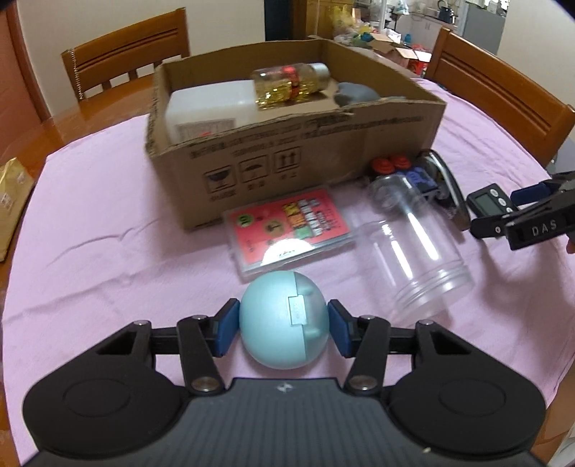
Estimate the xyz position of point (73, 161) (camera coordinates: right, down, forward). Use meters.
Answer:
(-0.285, -0.108, 0.266)

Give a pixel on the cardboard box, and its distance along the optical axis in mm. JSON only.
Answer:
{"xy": [295, 155], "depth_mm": 180}

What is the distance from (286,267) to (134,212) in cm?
14.4

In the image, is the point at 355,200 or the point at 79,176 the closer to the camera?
the point at 355,200

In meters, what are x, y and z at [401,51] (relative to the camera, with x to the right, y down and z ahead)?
(1.341, -2.173, 2.258)

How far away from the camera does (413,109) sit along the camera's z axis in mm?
182

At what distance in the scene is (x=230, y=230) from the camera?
0.187 m

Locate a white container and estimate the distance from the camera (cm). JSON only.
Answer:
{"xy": [208, 104], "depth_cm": 20.5}

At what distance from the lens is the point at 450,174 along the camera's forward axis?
197mm

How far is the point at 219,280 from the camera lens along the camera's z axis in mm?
177

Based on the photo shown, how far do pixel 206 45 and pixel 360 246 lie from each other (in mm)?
2049

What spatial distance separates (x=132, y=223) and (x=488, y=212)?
332 mm

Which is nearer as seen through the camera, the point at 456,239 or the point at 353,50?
the point at 456,239

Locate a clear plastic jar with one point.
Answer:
(413,248)

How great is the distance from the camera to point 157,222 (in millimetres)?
205

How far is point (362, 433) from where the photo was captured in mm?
43

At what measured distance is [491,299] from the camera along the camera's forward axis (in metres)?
0.164

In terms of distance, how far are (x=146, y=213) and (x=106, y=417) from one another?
19.8 cm

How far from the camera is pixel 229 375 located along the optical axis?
0.141 meters

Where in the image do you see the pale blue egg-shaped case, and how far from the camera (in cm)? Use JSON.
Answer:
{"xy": [282, 320], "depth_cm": 12.8}

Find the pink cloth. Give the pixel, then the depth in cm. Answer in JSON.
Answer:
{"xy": [108, 252], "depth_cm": 18.7}

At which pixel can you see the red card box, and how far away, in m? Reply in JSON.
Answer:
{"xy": [288, 226], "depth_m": 0.190}

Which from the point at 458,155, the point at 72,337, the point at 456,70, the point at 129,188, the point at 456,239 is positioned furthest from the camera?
the point at 456,70
